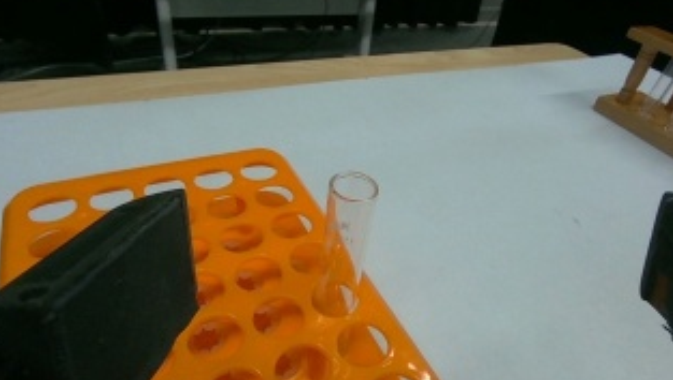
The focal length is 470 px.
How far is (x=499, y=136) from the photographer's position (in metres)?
0.395

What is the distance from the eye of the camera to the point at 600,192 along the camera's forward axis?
0.339 metres

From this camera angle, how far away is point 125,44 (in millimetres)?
2000

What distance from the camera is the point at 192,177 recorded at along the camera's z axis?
0.767ft

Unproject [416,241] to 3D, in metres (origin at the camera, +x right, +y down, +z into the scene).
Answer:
(0.048, 0.031, 0.279)

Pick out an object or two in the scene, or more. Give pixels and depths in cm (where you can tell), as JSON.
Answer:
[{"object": "orange rack", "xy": [241, 331], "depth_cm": 16.5}, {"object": "glass tube", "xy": [347, 245]}]

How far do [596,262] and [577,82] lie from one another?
31.2 cm

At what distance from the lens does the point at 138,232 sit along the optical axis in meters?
0.075

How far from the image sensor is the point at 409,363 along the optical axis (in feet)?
0.520

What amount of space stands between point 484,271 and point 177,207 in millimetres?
218

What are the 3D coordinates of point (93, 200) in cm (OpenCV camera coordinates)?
(-11.4, 0.5, 22.9)

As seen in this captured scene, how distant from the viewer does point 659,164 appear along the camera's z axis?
0.382 metres

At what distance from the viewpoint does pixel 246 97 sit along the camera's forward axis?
40.5cm

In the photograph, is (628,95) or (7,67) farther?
(7,67)

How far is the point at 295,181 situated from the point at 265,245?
48 mm

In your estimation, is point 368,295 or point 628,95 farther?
point 628,95

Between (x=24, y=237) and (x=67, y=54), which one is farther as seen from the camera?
(x=67, y=54)

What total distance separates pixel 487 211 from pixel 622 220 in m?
0.100
